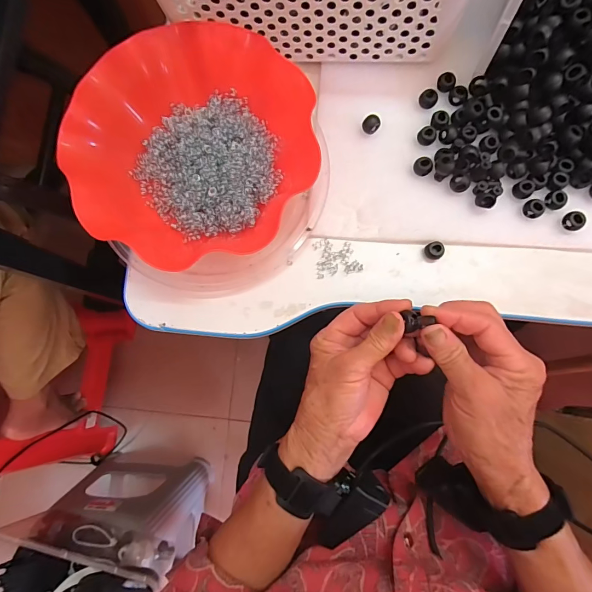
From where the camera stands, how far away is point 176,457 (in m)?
0.956

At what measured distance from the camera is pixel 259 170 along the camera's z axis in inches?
13.65

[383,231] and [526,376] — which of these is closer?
[526,376]

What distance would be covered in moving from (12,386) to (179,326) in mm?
485

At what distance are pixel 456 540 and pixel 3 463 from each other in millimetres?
783

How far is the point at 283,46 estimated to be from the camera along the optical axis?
0.370m

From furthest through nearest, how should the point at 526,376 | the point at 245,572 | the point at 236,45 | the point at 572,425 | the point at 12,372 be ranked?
the point at 12,372 > the point at 572,425 > the point at 236,45 > the point at 245,572 > the point at 526,376

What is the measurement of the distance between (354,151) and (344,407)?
250 millimetres

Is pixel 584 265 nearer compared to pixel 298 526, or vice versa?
pixel 298 526

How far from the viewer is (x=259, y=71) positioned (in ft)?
1.134

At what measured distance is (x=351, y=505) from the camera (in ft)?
0.972

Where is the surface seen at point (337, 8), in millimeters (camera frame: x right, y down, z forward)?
(35, -250, 320)

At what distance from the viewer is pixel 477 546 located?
0.349m

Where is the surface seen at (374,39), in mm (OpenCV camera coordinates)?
(75, -245, 352)

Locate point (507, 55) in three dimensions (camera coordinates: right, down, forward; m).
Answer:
(0.191, -0.218, 0.335)

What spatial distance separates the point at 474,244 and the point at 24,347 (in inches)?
27.29

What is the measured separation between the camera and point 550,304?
1.152 feet

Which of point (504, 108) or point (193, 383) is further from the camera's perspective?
point (193, 383)

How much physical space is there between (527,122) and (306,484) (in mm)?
376

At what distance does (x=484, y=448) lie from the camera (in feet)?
0.825

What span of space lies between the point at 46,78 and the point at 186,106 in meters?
0.229

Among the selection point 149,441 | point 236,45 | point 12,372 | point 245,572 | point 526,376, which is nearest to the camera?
point 526,376

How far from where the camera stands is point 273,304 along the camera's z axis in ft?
1.179
